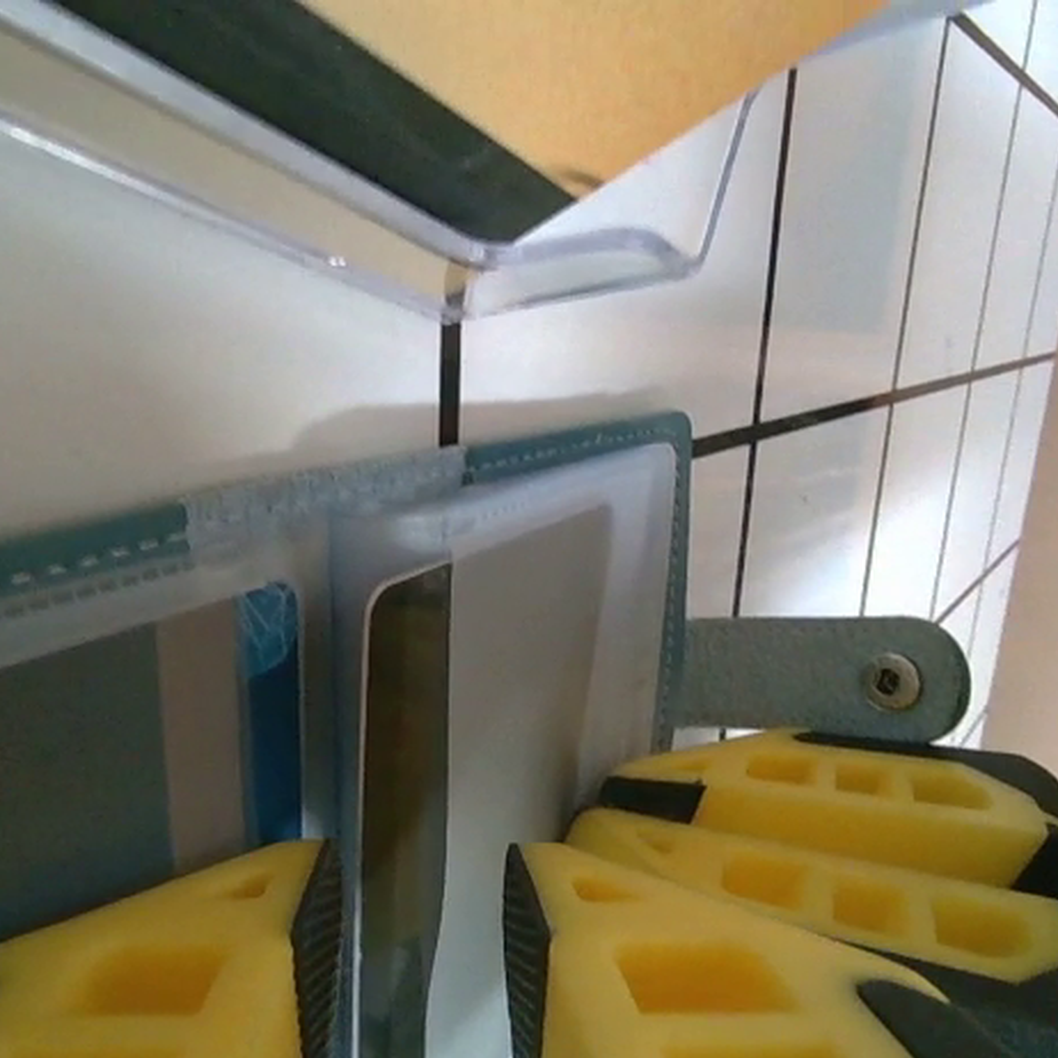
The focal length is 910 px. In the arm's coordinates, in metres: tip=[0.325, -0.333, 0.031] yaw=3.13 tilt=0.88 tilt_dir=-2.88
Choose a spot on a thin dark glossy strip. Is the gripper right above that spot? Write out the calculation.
Thin dark glossy strip: at (404, 733)
Going straight down, the gripper lands at: (354, 849)
Error right in the image ~ 0.006 m
Error up in the image ~ 0.012 m
Image right, in the arm's axes = (cos(yaw), sin(yaw)) = (cos(3.13), sin(3.13)) = (-1.000, 0.012)
Image up, in the arm's axes = (-sin(yaw), cos(yaw)) = (-0.012, -1.000)
Move = error right * image right + error up * image up = 0.006 * (-1.000, 0.012) + 0.012 * (-0.012, -1.000) = (-0.006, -0.012) m
Target = tip + move = (0.325, -0.333) + (-0.006, -0.012) = (0.319, -0.345) m
Length of the move = sqrt((-0.006)**2 + (-0.012)**2) = 0.013 m
Lined up (within 0.02 m)? 0.013 < 0.02, so yes
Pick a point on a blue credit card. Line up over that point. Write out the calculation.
Blue credit card: at (275, 688)
Going straight down, the gripper lands at: (354, 849)
Error right in the image ~ -0.006 m
Error up in the image ~ 0.020 m
Image right, in the arm's axes = (cos(yaw), sin(yaw)) = (cos(3.13), sin(3.13)) = (-1.000, 0.012)
Image up, in the arm's axes = (-sin(yaw), cos(yaw)) = (-0.012, -1.000)
Move = error right * image right + error up * image up = -0.006 * (-1.000, 0.012) + 0.020 * (-0.012, -1.000) = (0.006, -0.020) m
Target = tip + move = (0.325, -0.333) + (0.006, -0.020) = (0.331, -0.353) m
Length of the move = sqrt(0.006**2 + (-0.020)**2) = 0.021 m
Lined up to begin with (within 0.02 m)? 0.021 >= 0.02, so no
